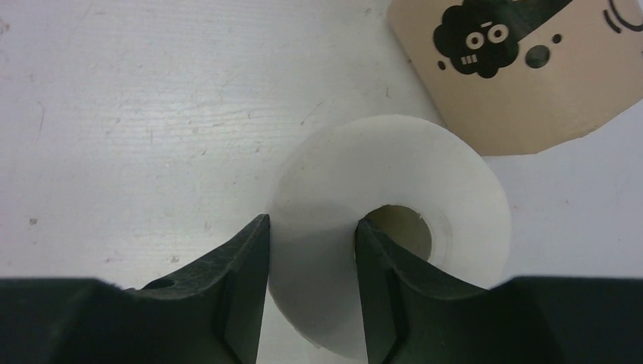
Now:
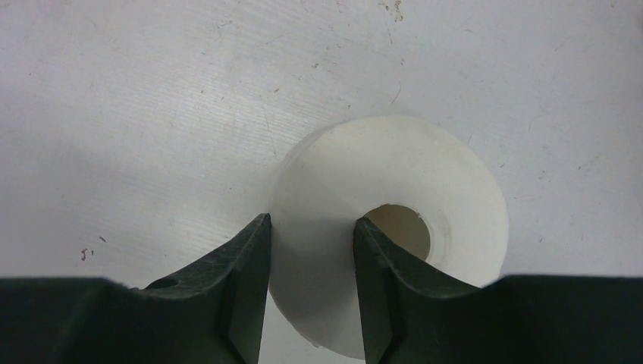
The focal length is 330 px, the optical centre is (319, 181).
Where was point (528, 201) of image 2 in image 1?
[252, 181]
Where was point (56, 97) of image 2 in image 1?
out of view
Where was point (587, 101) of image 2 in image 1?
[283, 44]
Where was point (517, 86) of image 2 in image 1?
[187, 57]
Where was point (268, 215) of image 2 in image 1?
on the gripper
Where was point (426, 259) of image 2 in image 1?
moved
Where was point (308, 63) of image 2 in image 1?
out of view
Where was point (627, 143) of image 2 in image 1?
[352, 76]
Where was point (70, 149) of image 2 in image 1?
out of view
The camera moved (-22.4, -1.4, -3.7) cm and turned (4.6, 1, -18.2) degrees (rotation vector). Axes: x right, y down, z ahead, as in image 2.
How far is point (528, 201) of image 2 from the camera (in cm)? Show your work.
In image 1: (252, 181)
Lens distortion: small
Without the rotation = (252, 181) rotated by (-4.6, -1, 18.2) degrees = (245, 185)
Parallax in x = 245 - 528 = -283 px
Pixels from centre = 245 - 319 = -74 px
Depth = (focal length · move right - pixels from centre · move ahead) / parallax = (330 · (-22.4) - (-74) · (-3.7)) / (-283) = (-7392 - 273.8) / (-283) = -7665.8 / (-283) = 27.1 cm
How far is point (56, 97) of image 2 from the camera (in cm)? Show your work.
In image 1: out of view, so can't triangulate
Depth ≈ 22.0 cm
